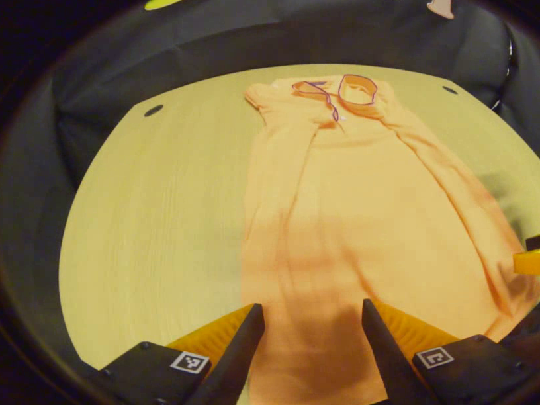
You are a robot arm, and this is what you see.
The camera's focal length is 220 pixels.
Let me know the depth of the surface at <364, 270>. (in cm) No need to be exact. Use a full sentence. The camera's distance to the surface at <364, 270> comes out to 15 centimeters.
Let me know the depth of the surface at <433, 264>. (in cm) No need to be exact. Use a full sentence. The camera's distance to the surface at <433, 264> comes out to 14 centimeters.
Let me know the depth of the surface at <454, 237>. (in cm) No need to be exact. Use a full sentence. The camera's distance to the surface at <454, 237> comes out to 15 centimeters.
